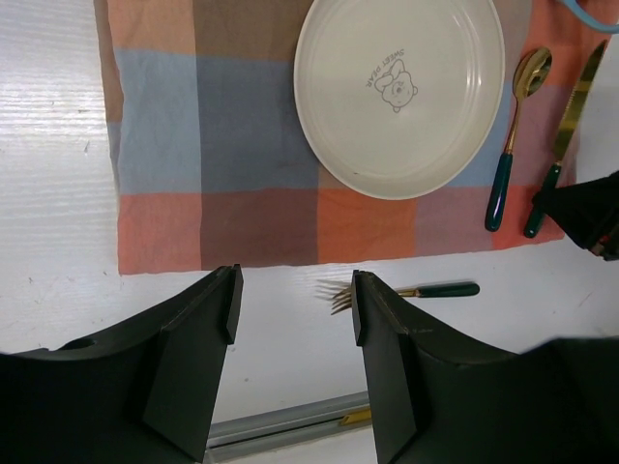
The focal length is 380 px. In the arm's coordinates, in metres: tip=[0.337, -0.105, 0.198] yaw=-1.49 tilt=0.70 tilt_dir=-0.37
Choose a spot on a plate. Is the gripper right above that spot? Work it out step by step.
Plate: pixel (398, 77)
Where the gripper would land: (228, 202)
Gap right in the image ≈ 0.151 m
Gap up in the image ≈ 0.103 m
Image right, in the arm's axes = (cos(yaw), sin(yaw)) = (cos(-1.49), sin(-1.49)) = (0.081, -0.997)
Image up, in the arm's axes = (-sin(yaw), cos(yaw)) = (0.997, 0.081)
Move = gap right * image right + gap up * image up = 0.151 * (0.081, -0.997) + 0.103 * (0.997, 0.081) = (0.115, -0.142) m
Target = tip + move = (0.337, -0.105) + (0.115, -0.142) = (0.452, -0.247) m
Distance to move = sqrt(0.115^2 + (-0.142)^2) = 0.183 m
Lined up (within 0.02 m)? 0.183 >= 0.02, so no
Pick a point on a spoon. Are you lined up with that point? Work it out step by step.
Spoon: pixel (532, 72)
Where the gripper would land: (228, 202)
Gap right in the image ≈ 0.295 m
Gap up in the image ≈ 0.114 m
Image right, in the arm's axes = (cos(yaw), sin(yaw)) = (cos(-1.49), sin(-1.49)) = (0.081, -0.997)
Image up, in the arm's axes = (-sin(yaw), cos(yaw)) = (0.997, 0.081)
Move = gap right * image right + gap up * image up = 0.295 * (0.081, -0.997) + 0.114 * (0.997, 0.081) = (0.138, -0.285) m
Target = tip + move = (0.337, -0.105) + (0.138, -0.285) = (0.475, -0.390) m
Distance to move = sqrt(0.138^2 + (-0.285)^2) = 0.317 m
Lined up (within 0.02 m)? 0.317 >= 0.02, so no
